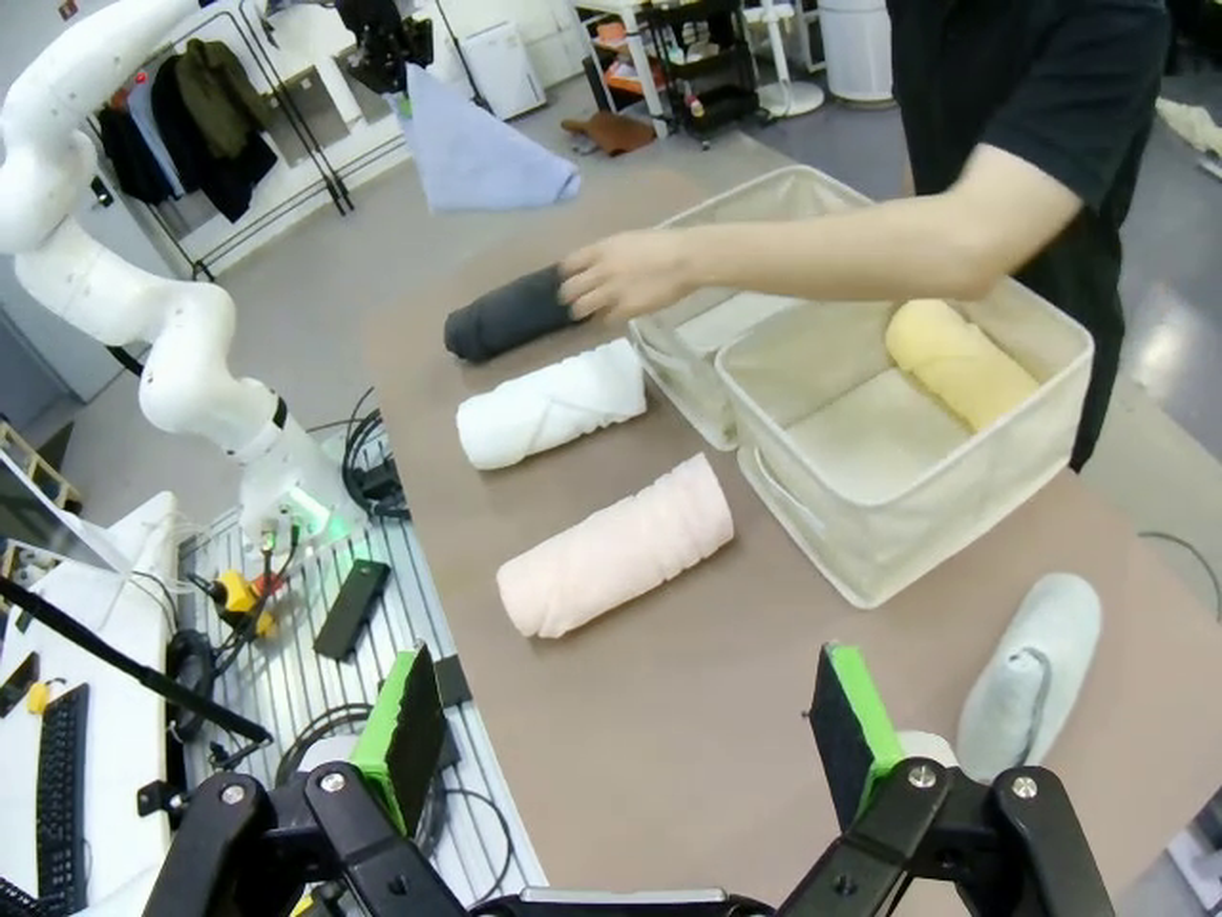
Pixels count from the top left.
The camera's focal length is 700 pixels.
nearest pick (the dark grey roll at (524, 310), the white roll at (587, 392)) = the white roll
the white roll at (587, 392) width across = 8 centimeters
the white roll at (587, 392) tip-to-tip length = 21 centimeters
